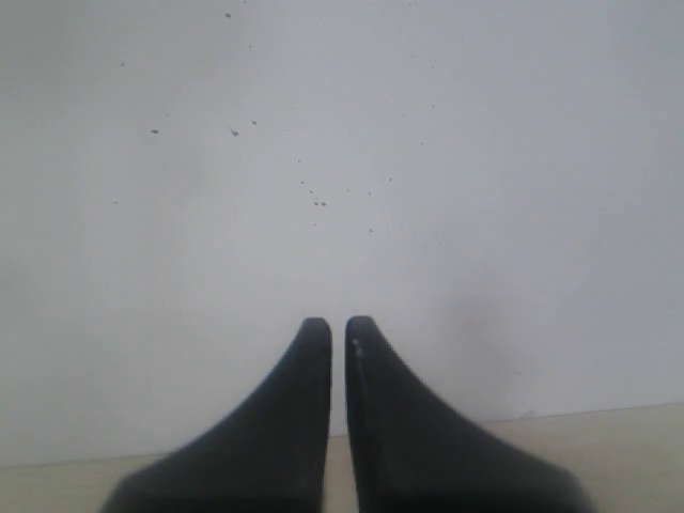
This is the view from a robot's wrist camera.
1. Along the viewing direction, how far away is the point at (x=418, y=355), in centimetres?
73.8 centimetres
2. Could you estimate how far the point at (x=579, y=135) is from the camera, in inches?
28.8 inches
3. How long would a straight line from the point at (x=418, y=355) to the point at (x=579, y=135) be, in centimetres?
37.8 centimetres
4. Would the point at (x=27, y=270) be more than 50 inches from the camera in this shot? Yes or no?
No
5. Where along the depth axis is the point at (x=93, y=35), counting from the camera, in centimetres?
64.6 centimetres
